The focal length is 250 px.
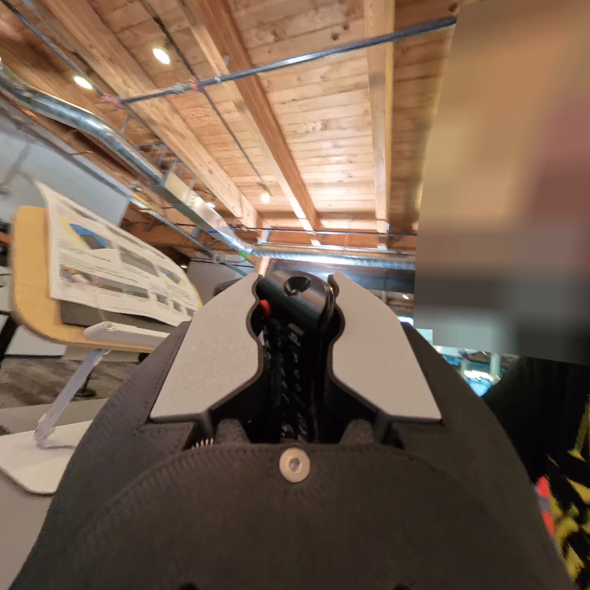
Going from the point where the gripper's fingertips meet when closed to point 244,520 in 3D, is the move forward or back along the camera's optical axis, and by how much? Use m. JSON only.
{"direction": "back", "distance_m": 0.101}

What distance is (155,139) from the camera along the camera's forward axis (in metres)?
3.582

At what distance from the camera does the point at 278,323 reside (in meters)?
0.109

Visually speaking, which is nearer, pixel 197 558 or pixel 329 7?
pixel 197 558

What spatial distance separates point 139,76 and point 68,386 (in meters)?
3.572

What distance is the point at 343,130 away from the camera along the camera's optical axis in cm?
279.0

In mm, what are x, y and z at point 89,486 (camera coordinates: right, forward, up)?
(-41, 49, -38)

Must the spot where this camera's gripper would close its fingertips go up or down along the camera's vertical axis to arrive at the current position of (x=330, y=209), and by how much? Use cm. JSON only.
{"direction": "up", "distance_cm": 149.2}

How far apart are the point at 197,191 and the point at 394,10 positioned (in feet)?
12.784

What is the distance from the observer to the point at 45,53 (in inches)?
107.48

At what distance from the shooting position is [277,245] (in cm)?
486.9

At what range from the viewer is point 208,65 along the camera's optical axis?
8.003 ft

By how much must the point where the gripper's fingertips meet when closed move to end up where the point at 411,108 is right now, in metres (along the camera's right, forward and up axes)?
(1.124, 2.256, 1.796)

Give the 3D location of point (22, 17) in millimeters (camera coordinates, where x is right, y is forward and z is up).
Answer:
(-2040, 1854, 2074)

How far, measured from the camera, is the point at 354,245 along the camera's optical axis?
4.725 meters

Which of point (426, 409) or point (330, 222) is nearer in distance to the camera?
point (426, 409)

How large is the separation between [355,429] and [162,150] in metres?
4.662

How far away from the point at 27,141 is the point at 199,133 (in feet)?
7.364

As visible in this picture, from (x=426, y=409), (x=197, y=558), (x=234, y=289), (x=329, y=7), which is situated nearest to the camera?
(x=197, y=558)

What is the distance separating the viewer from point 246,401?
0.069 meters

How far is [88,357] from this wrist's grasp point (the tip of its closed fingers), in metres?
0.353

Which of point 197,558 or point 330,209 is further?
point 330,209

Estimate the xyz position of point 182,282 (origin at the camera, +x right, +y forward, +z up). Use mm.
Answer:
(-265, 586, 30)

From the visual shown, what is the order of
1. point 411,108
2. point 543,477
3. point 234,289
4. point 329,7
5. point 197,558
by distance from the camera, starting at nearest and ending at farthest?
point 197,558 → point 234,289 → point 543,477 → point 329,7 → point 411,108

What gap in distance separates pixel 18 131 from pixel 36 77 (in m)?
0.819

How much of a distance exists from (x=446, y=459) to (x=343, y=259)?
4.423 meters

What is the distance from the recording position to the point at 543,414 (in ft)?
1.063
